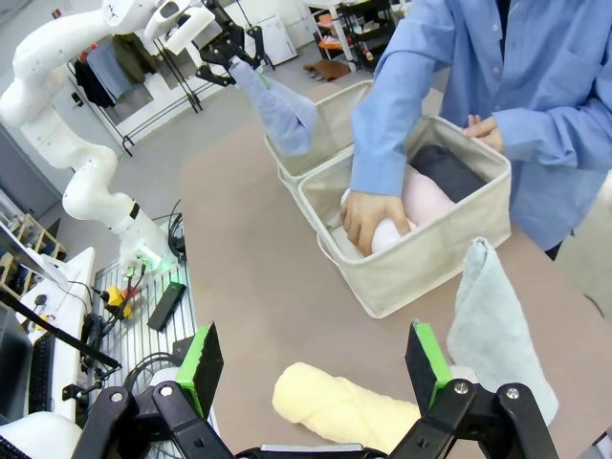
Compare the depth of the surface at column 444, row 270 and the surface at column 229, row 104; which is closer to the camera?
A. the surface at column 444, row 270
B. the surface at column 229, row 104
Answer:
A.
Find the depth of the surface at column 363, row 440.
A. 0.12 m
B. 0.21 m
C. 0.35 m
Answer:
C.
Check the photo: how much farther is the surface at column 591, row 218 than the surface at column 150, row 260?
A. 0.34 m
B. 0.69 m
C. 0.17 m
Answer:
A.
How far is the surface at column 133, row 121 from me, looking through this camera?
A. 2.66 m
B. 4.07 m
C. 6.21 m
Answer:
B.
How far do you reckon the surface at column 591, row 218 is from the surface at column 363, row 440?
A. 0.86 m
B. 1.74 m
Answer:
B.
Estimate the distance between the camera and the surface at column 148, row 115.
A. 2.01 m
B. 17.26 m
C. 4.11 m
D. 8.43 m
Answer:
C.
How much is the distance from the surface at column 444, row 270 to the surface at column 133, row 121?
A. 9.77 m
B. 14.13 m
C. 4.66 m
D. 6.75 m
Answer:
C.
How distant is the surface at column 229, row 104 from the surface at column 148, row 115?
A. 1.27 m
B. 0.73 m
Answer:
A.
